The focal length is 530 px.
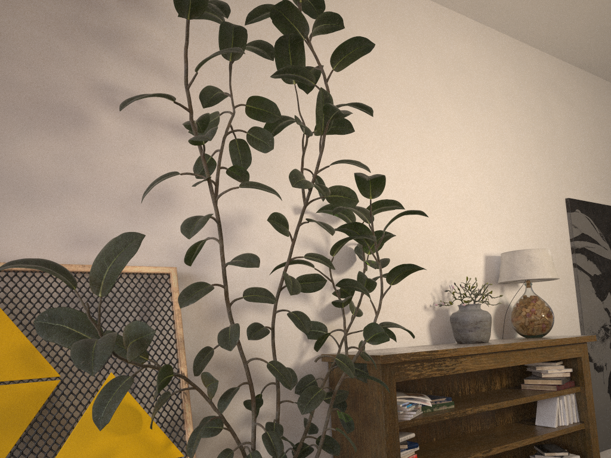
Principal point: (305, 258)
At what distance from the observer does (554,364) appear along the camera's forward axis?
11.2 ft

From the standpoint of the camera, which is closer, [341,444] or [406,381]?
[341,444]

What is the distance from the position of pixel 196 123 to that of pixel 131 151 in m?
0.68

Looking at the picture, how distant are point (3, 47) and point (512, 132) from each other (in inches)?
135

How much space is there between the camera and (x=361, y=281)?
2660 millimetres

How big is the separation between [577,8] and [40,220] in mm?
3925

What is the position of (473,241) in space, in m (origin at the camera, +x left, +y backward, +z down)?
(-1.15, -3.62, -0.11)

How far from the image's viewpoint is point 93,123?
7.40 ft

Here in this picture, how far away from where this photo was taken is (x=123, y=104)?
157cm

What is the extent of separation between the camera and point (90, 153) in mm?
2234

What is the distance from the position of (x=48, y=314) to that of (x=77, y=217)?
0.64 meters

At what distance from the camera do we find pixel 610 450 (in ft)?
14.0

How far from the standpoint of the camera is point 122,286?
7.08 ft

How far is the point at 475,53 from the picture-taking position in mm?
3935

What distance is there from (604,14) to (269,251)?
3.31m

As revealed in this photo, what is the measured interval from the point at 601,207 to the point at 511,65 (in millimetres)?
1534

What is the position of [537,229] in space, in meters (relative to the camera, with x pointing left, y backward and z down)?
(-1.80, -4.09, -0.22)

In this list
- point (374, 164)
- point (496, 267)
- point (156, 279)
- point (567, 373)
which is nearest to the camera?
point (156, 279)

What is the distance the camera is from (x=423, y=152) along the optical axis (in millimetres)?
3452

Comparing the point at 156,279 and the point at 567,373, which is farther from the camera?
the point at 567,373

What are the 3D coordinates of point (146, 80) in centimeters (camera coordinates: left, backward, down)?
(73, -242, -82)

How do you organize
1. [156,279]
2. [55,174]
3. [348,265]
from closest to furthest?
[55,174]
[156,279]
[348,265]
